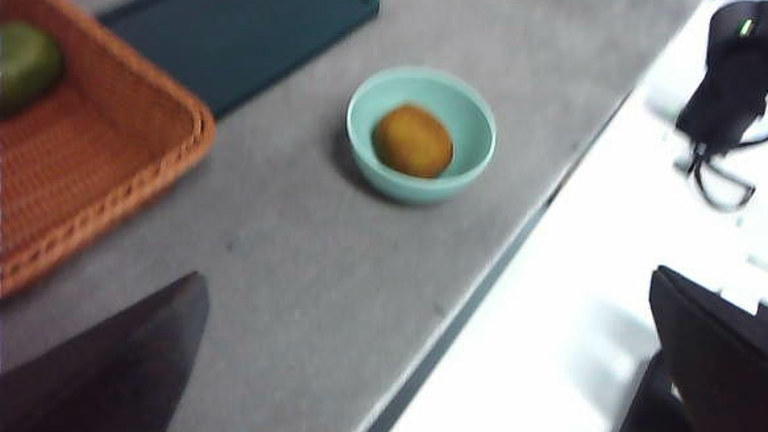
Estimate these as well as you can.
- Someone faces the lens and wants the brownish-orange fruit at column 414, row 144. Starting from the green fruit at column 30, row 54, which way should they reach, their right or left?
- Left.
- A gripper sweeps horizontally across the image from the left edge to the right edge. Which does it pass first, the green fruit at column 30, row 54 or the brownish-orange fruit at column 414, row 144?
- The green fruit.
